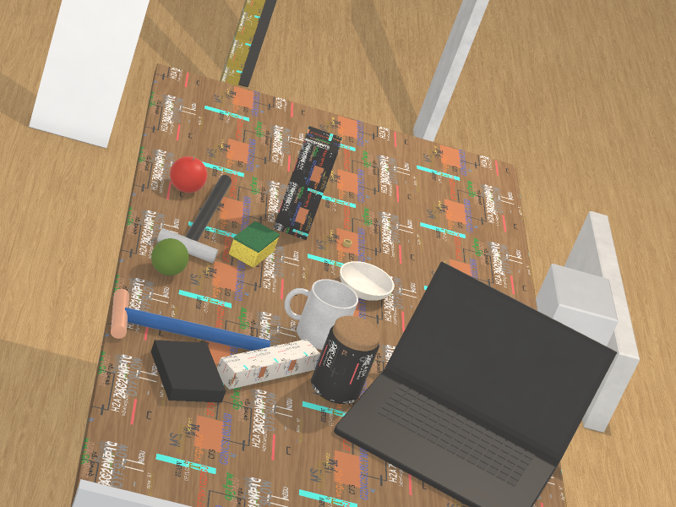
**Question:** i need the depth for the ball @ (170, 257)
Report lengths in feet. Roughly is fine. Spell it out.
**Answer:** Eleven feet

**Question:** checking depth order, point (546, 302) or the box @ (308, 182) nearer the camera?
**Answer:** The box @ (308, 182)

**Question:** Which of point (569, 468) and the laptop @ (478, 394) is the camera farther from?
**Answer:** Point (569, 468)

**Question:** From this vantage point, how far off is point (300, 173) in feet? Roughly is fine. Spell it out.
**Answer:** Twelve feet

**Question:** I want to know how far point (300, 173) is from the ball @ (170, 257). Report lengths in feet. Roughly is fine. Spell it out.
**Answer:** One foot

